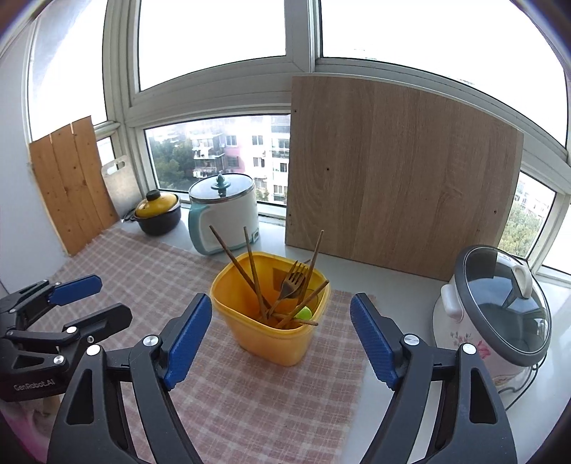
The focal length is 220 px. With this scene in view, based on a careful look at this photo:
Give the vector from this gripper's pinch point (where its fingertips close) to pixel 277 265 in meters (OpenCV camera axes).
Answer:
(-0.007, 0.006, 0.199)

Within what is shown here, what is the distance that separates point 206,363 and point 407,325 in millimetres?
377

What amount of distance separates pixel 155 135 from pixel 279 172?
538 mm

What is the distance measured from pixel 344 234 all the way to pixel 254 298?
10.00 inches

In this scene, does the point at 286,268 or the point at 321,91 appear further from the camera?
the point at 321,91

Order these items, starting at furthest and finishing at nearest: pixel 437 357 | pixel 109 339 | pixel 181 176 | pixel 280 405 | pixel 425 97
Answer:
1. pixel 181 176
2. pixel 109 339
3. pixel 425 97
4. pixel 280 405
5. pixel 437 357

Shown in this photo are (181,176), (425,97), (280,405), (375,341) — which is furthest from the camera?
(181,176)

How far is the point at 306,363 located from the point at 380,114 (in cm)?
47.2

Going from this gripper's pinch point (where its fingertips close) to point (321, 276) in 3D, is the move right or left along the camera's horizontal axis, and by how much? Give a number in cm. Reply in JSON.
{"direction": "right", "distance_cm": 5.2}

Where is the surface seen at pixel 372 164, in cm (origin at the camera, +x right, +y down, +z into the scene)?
(18.3, -14.8, 40.2)

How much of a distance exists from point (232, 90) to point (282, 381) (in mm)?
627

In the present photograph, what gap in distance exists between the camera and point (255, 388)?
10.96 inches

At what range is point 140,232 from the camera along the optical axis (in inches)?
24.77

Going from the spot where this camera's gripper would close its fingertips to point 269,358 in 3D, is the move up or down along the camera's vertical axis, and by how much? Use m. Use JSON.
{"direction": "down", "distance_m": 0.149}

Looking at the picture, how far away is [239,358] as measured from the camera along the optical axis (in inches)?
12.66

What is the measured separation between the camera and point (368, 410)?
23.4cm

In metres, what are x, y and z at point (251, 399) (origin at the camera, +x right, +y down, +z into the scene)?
(-0.046, 0.245, 0.262)

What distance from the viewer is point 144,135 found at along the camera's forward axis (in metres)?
0.70

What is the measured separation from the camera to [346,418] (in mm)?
227

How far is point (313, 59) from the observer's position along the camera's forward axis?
37.0 cm

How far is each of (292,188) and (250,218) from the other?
5.07 inches

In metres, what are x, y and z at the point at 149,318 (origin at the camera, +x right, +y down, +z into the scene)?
(-0.275, 0.169, 0.375)

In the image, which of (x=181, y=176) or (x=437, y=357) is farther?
(x=181, y=176)

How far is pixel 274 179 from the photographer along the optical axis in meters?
0.65

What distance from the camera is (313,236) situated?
528 mm

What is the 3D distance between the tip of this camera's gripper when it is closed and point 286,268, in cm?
19.4

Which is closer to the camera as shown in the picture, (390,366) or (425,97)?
(390,366)
